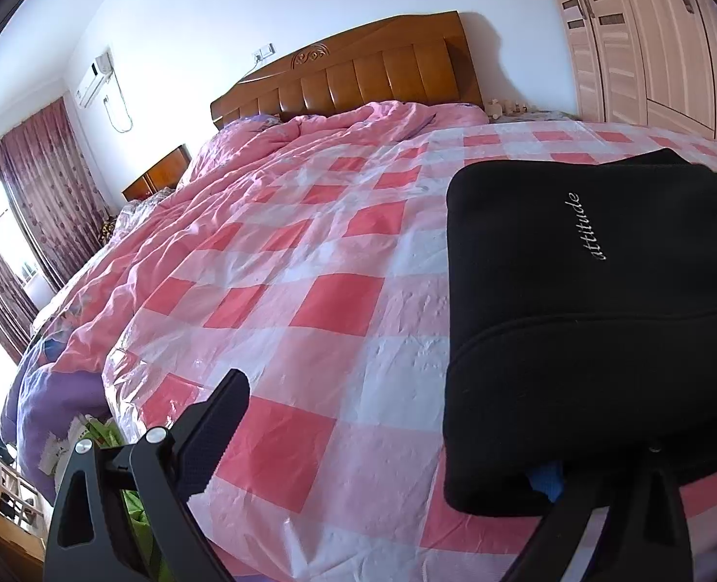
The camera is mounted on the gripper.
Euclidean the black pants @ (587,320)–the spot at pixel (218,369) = 22.5 centimeters
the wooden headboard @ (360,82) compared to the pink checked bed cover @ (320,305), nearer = the pink checked bed cover
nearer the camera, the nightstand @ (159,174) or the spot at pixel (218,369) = the spot at pixel (218,369)
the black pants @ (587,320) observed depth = 8.5 centimeters
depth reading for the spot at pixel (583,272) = 10.6 centimeters
